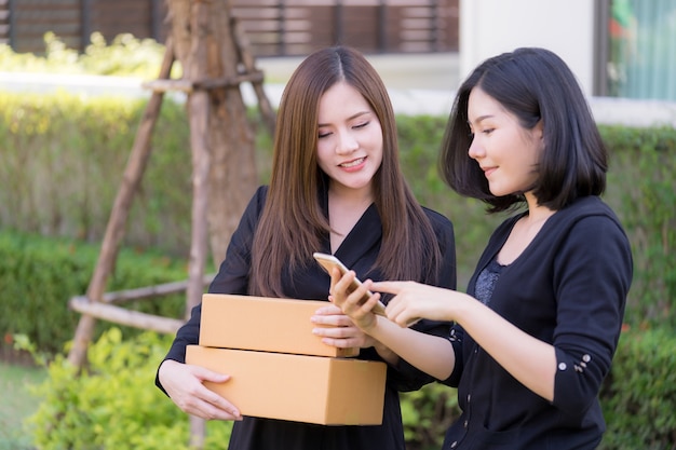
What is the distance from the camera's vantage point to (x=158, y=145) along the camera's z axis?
9.83 meters

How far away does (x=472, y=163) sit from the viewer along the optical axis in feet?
11.9

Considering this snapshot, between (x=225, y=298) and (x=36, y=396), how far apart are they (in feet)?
18.5

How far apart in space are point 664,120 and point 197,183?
1.95 meters

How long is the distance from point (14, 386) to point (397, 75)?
16.0 meters

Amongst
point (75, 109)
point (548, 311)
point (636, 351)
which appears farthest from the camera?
point (75, 109)

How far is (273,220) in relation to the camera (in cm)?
391

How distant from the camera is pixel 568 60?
1098 cm

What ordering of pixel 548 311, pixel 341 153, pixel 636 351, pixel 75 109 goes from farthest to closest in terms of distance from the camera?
pixel 75 109
pixel 636 351
pixel 341 153
pixel 548 311

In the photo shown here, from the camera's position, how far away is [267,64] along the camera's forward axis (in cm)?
2205

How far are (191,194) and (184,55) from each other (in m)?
3.15

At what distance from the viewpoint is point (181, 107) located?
31.4 ft

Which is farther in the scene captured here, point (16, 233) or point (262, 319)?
point (16, 233)

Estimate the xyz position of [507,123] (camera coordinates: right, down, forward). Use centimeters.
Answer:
(31, -19, 319)

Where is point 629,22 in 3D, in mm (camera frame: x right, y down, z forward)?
(1858, -1296, 11127)

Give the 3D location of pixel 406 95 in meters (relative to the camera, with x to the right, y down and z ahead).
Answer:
(0.34, -0.65, 8.75)

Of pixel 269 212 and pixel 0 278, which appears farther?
pixel 0 278

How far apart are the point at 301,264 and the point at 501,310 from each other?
786 millimetres

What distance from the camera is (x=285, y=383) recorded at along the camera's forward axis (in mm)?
3512

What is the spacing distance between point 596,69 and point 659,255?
14.9 ft

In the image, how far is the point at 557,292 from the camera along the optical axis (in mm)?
3043

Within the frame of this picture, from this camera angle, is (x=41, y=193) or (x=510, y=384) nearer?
(x=510, y=384)

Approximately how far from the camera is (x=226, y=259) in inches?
159
